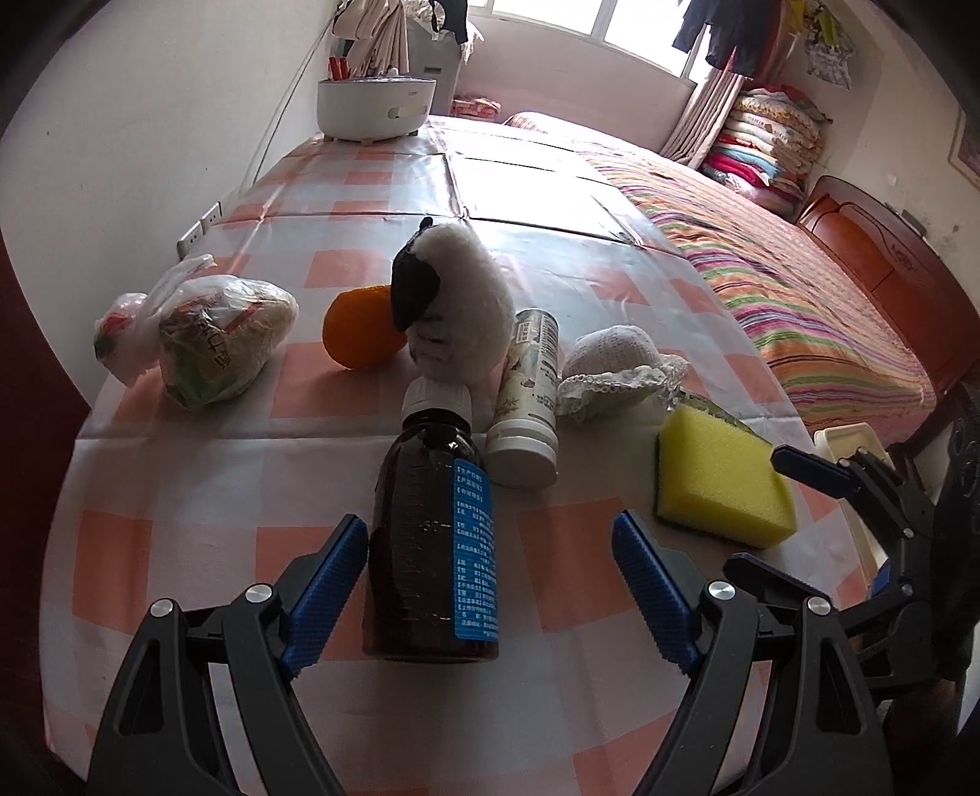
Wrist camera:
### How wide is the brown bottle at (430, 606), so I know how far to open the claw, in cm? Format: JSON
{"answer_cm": 3.9}

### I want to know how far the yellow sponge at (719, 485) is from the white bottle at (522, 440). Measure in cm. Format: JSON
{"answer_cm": 10.5}

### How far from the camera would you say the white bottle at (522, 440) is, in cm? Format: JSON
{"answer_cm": 15.3}

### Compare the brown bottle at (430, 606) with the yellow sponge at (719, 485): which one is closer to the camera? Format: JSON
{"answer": "brown bottle"}

